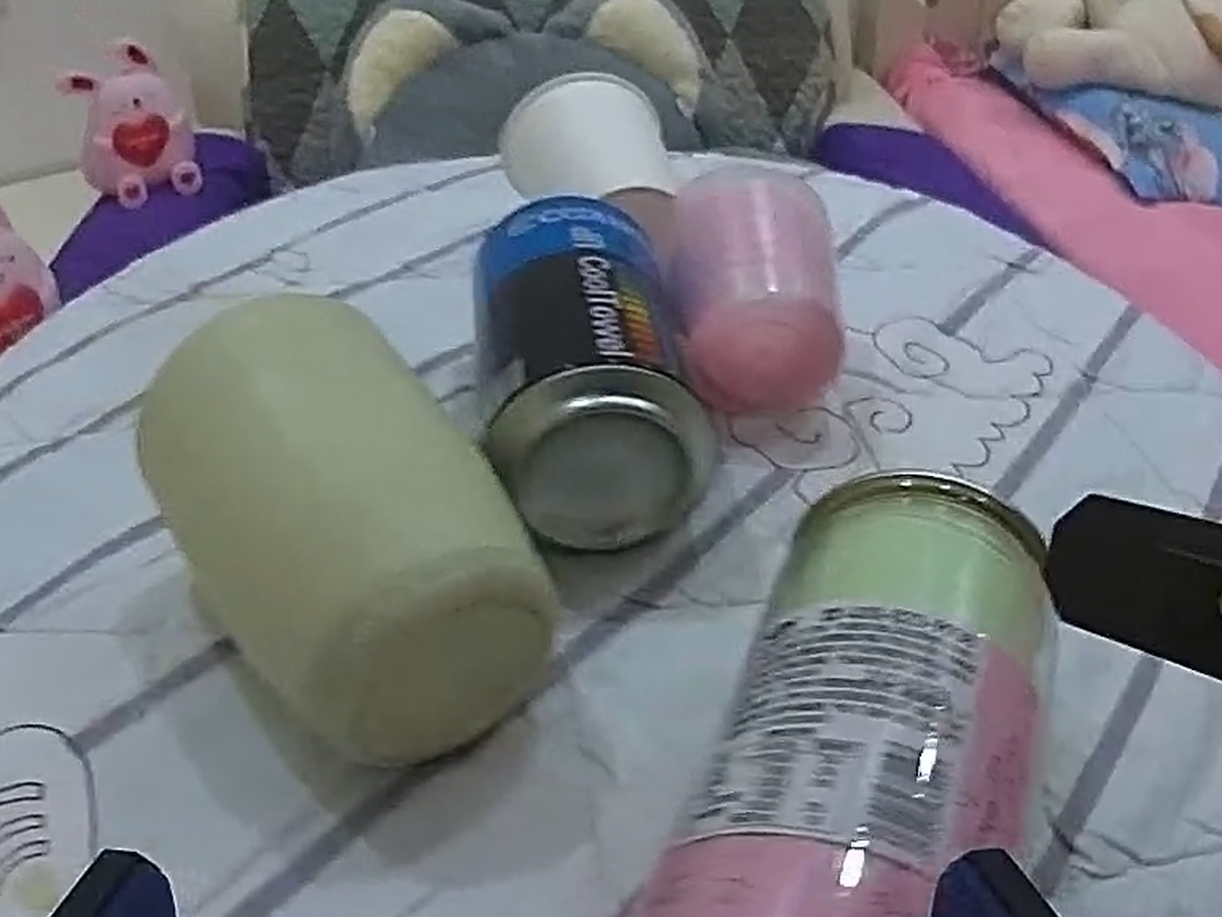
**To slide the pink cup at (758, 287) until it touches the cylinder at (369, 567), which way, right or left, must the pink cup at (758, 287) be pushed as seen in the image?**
left

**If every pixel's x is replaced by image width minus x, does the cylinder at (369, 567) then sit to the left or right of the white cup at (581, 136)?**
right

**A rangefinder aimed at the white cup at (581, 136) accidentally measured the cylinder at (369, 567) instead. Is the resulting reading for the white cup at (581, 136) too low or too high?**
too low

